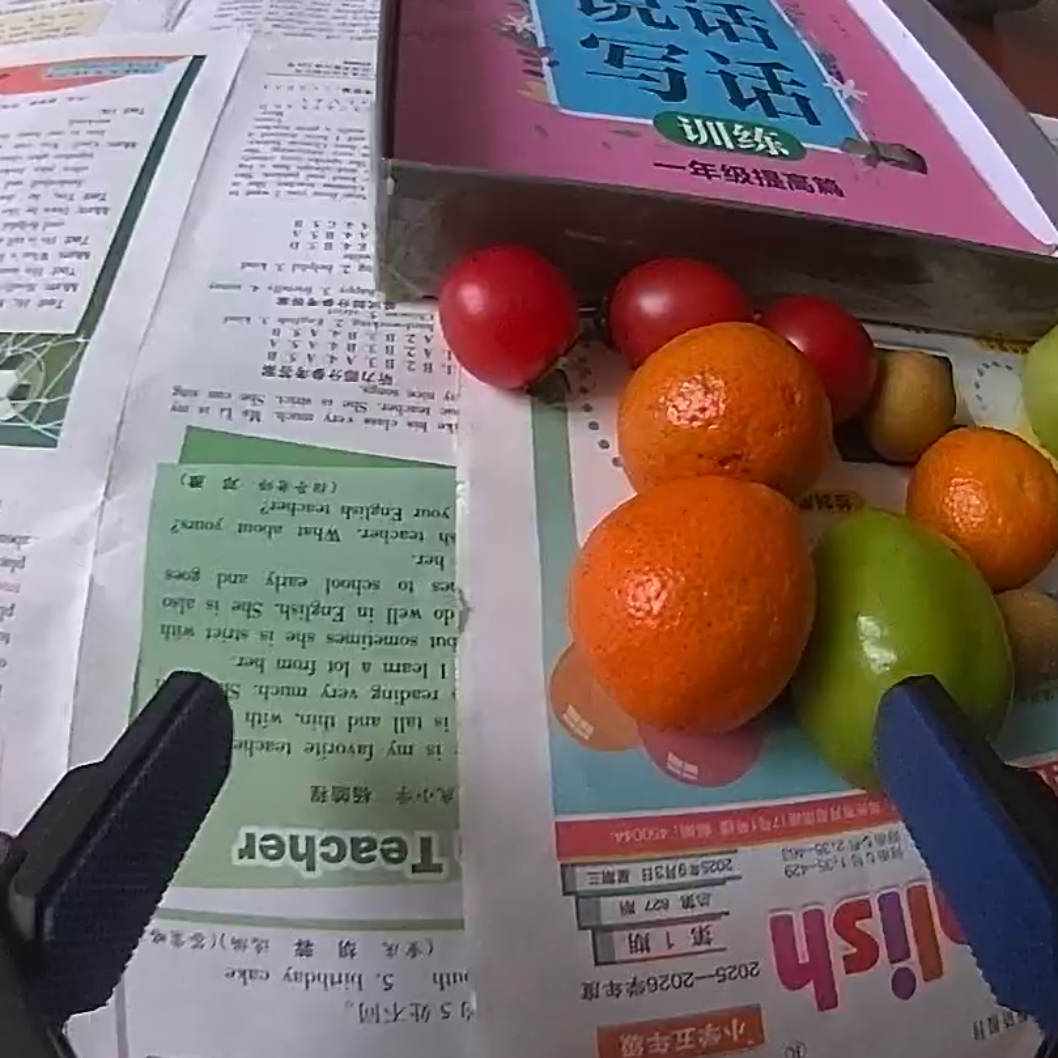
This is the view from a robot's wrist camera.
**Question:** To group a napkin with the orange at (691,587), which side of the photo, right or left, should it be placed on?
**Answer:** right

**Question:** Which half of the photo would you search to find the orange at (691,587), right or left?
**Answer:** right

